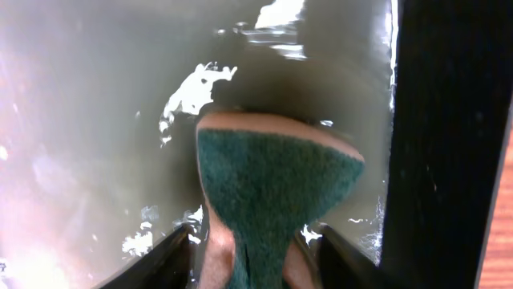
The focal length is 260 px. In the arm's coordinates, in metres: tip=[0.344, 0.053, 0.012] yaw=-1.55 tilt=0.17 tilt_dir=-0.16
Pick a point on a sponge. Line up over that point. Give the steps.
Sponge: pixel (280, 171)
Spot straight below the gripper: (253, 239)
Error right in the picture ≈ 0.009 m
Error up in the picture ≈ 0.029 m
Picture right, in the arm's axes = (cos(yaw), sin(yaw)) = (cos(-1.55), sin(-1.55)) = (0.021, -1.000)
Picture up, in the arm's axes = (-sin(yaw), cos(yaw)) = (1.000, 0.021)
Move = error right × picture right + error up × picture up = 0.009 × (0.021, -1.000) + 0.029 × (1.000, 0.021) = (0.029, -0.008) m
New position = tip + move = (0.344, 0.053) + (0.029, -0.008) = (0.373, 0.045) m
Distance to move = √(0.029² + (-0.008)²) = 0.030 m
Lined up already (within 0.02 m)? 0.030 ≥ 0.02, so no
